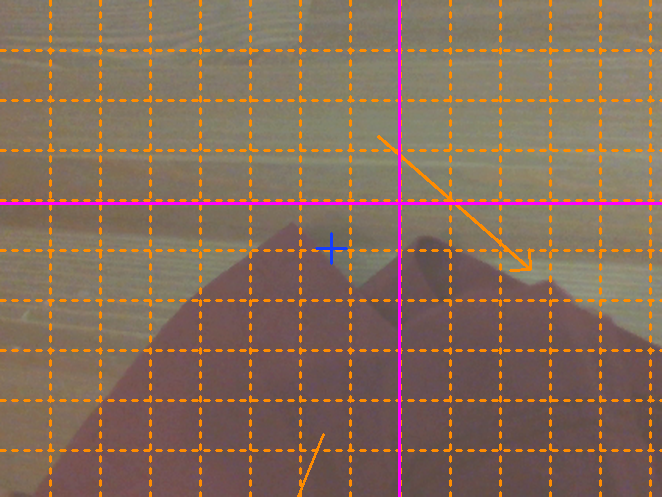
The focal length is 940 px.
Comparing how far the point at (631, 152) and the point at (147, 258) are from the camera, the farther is the point at (147, 258).
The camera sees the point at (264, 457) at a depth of 29.6 centimetres.
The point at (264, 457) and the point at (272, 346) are 4.0 centimetres apart.
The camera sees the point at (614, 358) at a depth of 27.6 centimetres.
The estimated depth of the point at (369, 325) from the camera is 30.9 centimetres.
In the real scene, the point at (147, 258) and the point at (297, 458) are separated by 11.6 centimetres, point to point.
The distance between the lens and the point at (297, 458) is 29.2 centimetres.
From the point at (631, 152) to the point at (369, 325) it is 10.3 centimetres.
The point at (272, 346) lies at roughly 31.9 centimetres from the camera.
